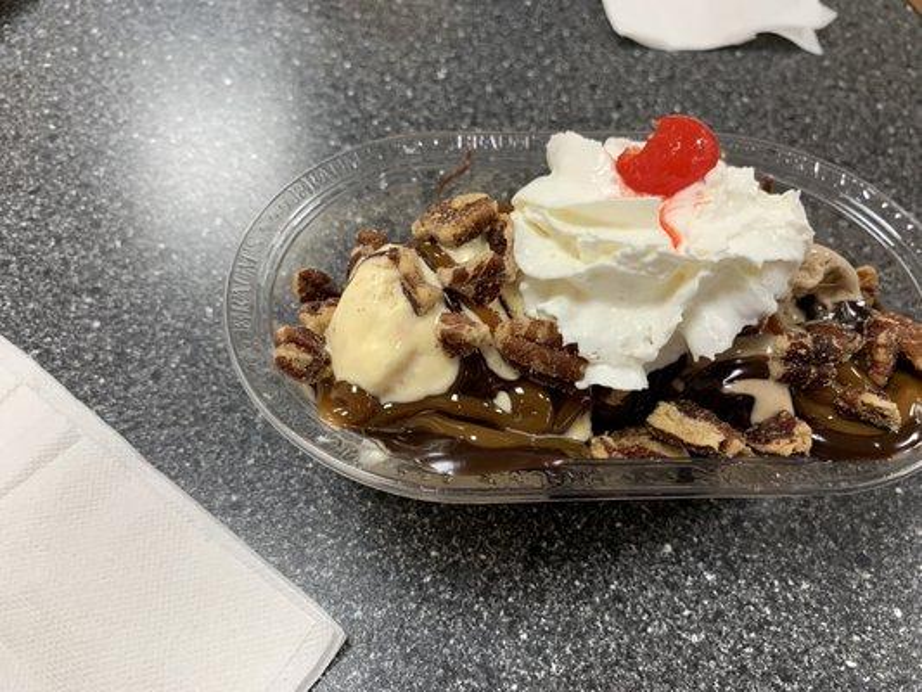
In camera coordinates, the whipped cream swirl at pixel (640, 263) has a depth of 30.7 centimeters.
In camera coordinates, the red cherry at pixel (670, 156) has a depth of 31.0 centimeters.
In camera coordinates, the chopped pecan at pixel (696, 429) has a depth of 31.5 centimeters.
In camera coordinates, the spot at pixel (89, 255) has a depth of 37.1 centimeters.
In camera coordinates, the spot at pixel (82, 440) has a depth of 33.3 centimeters.
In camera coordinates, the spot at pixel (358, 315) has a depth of 31.4 centimeters.
